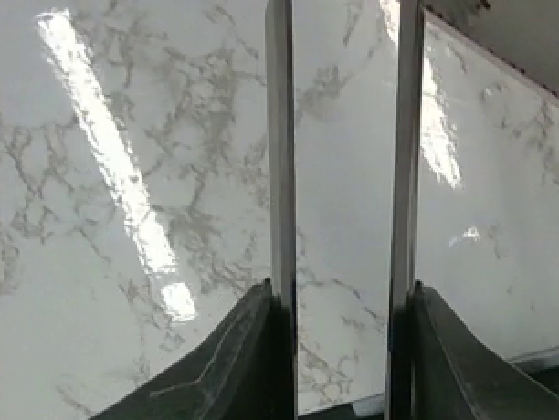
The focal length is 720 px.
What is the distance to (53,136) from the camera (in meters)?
0.320

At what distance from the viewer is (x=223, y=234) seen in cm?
33.3

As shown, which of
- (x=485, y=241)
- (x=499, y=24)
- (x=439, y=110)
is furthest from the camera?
(x=485, y=241)

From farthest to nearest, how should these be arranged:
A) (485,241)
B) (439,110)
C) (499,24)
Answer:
1. (485,241)
2. (439,110)
3. (499,24)

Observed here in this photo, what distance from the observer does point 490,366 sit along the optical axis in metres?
0.096

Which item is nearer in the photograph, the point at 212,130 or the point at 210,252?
the point at 212,130

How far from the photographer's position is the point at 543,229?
0.324 meters

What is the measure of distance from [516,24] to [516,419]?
0.226 metres

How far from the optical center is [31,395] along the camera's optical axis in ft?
1.219

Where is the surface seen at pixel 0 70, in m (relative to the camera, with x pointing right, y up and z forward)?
(-0.116, 0.059, 0.310)

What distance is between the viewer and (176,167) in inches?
12.68

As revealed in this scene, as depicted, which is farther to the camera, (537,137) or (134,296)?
(134,296)

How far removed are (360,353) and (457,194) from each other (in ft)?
0.309

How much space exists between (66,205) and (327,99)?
12.7 cm

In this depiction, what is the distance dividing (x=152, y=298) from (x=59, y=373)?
6.5 centimetres

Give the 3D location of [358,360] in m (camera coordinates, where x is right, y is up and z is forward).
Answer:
(0.040, -0.075, 0.355)

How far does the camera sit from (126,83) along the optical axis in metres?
0.310

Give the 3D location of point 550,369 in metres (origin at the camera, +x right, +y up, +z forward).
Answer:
(0.136, -0.080, 0.348)

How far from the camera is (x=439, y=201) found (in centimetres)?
32.2

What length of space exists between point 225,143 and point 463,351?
0.226 metres

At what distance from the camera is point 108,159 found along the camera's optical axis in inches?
12.70

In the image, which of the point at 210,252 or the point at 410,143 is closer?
the point at 410,143

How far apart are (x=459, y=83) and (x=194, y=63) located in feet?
0.371
